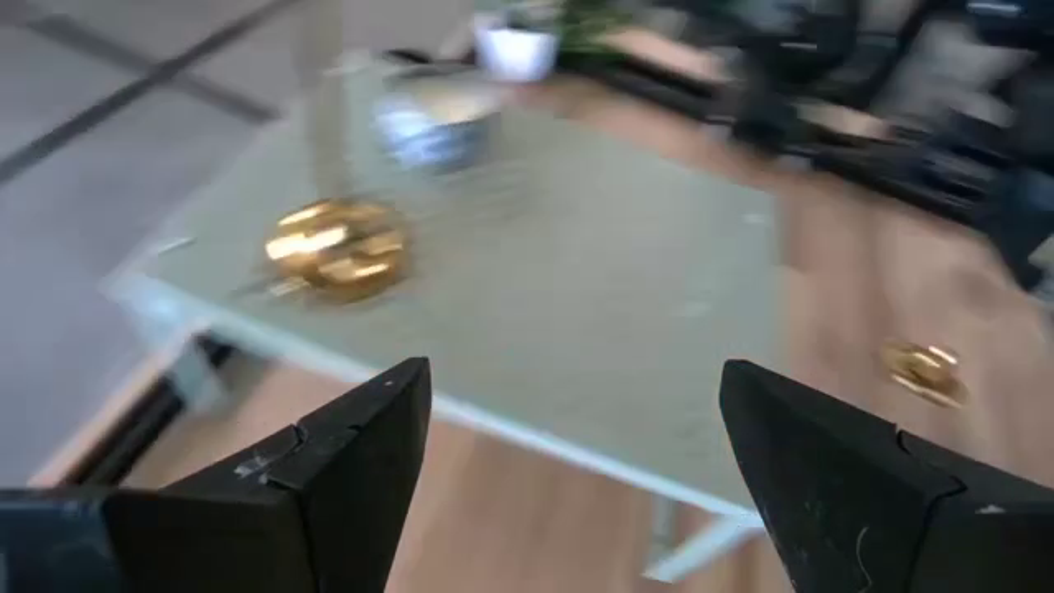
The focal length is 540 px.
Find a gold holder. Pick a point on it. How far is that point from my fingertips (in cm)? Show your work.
Where the fingertips would meet: pixel (580, 394), depth: about 11.0 cm
Gold holder: pixel (919, 364), depth: about 52.0 cm
Ahead = object depth - fingertip depth = 52.0 - 11.0 = 41.0 cm
Right of the fingertips: about 37.3 cm
Down from the fingertips: about 4.3 cm
Straight-line distance = sqrt(ahead^2 + right^2 + down^2) = sqrt(41.0^2 + 37.3^2 + 4.3^2) = 55.6 cm
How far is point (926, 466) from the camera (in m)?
0.06
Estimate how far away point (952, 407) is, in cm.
49.5
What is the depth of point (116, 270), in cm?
130.3
